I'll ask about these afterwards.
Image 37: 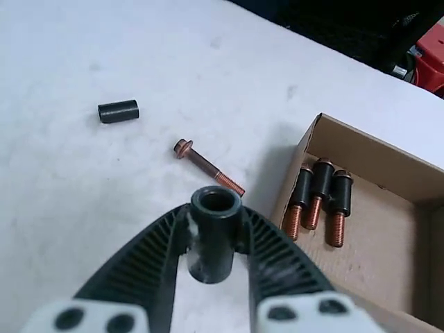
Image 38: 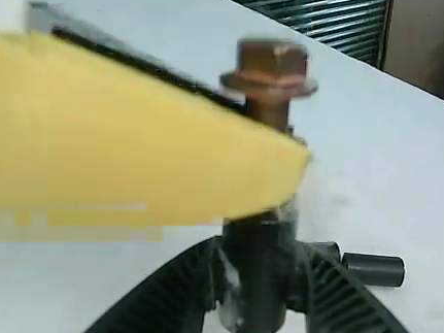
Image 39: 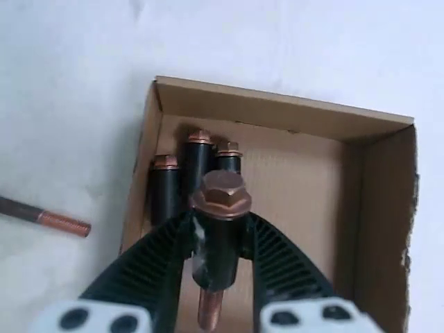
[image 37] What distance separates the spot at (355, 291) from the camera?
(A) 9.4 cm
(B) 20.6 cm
B
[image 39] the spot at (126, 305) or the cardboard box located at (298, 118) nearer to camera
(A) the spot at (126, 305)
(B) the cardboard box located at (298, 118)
A
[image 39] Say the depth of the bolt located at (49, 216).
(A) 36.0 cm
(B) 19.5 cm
B
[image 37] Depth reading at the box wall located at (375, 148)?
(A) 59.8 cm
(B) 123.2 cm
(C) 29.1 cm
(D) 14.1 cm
C
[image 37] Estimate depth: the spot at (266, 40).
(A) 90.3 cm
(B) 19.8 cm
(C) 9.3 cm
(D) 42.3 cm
D
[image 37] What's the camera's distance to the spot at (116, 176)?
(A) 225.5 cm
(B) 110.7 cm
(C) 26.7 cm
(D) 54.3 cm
C
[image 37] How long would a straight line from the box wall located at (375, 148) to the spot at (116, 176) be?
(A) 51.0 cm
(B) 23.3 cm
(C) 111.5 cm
B
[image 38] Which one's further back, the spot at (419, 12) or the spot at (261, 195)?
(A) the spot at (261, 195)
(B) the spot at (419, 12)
B
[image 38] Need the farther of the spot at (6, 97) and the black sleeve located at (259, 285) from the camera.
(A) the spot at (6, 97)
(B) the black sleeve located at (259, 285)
B
